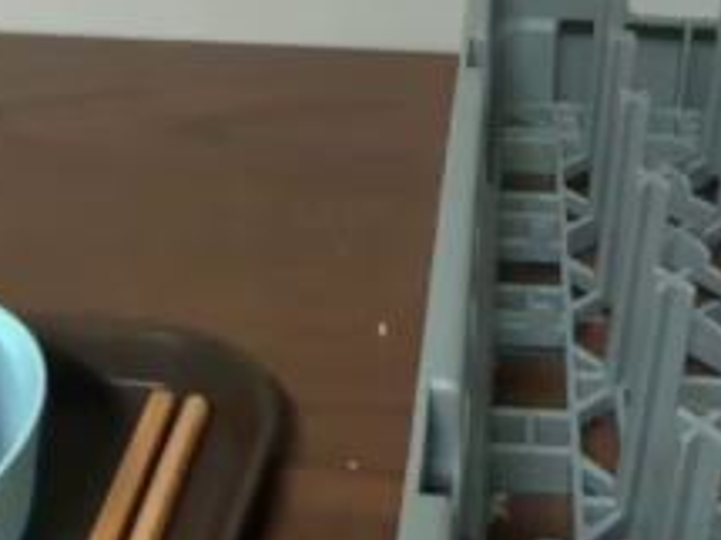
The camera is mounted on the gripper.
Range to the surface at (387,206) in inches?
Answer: 18.5 in.
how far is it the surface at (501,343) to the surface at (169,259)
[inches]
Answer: 5.6 in.
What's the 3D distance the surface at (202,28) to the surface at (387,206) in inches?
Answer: 8.3 in.
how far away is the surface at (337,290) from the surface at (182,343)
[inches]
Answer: 2.6 in.
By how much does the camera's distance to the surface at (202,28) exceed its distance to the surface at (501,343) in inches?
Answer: 9.5 in.
